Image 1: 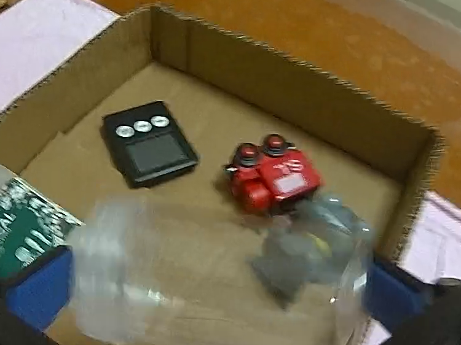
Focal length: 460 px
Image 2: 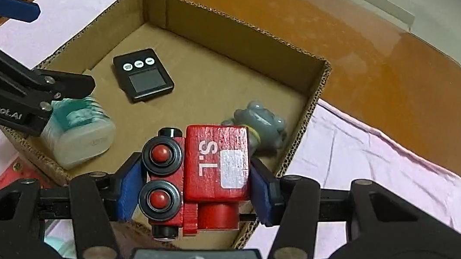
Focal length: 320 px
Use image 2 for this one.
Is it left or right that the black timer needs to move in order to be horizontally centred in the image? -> Right.
